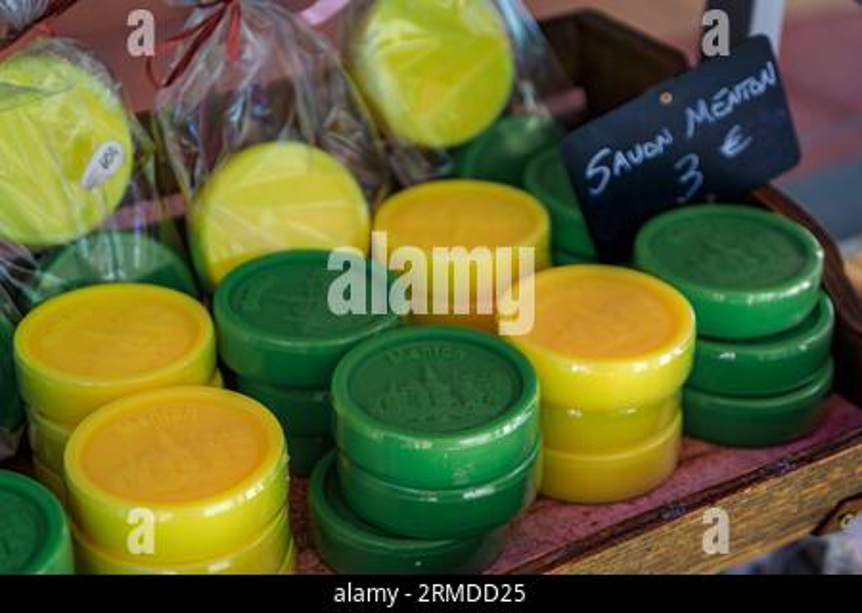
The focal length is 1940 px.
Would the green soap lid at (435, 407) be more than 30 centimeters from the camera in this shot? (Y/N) Y
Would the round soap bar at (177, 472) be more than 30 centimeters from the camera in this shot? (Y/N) Y
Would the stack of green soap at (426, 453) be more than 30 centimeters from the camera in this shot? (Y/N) Y
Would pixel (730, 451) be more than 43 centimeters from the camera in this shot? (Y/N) Y
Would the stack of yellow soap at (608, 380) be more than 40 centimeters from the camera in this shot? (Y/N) Y
